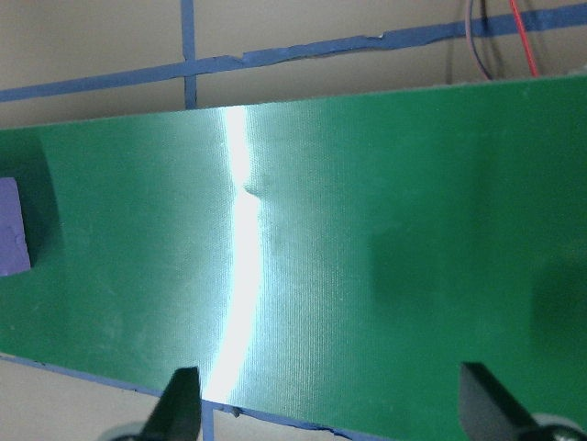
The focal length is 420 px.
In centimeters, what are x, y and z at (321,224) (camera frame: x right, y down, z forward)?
(1.1, 0.2, 19.0)

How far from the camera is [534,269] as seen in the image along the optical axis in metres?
0.160

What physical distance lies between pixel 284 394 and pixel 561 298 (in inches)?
5.02

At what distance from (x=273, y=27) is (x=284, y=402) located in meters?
0.214

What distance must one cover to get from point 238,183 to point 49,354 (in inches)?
6.91

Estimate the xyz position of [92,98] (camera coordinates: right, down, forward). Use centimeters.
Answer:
(-15.6, -9.2, 32.3)

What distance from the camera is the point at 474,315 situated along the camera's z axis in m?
0.170

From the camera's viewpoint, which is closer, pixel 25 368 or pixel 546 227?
pixel 546 227

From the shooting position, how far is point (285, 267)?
0.653 feet

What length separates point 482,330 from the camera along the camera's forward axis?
0.169 m

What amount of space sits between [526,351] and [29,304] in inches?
11.02

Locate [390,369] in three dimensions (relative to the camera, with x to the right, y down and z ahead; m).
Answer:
(0.040, 0.065, 0.184)

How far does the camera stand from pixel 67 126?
0.784 feet

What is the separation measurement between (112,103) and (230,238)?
17.8 centimetres

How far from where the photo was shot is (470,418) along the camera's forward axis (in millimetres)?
137

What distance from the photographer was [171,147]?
21.5cm

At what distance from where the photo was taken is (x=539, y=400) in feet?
0.535

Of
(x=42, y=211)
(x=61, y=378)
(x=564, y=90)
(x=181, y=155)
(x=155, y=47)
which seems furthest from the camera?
(x=61, y=378)

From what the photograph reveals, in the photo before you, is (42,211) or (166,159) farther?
(42,211)

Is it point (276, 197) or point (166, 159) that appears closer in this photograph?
point (276, 197)

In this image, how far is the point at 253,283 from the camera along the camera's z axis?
0.207 meters

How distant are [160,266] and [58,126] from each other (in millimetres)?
102

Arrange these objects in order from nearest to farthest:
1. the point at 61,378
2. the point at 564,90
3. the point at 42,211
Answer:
the point at 564,90
the point at 42,211
the point at 61,378
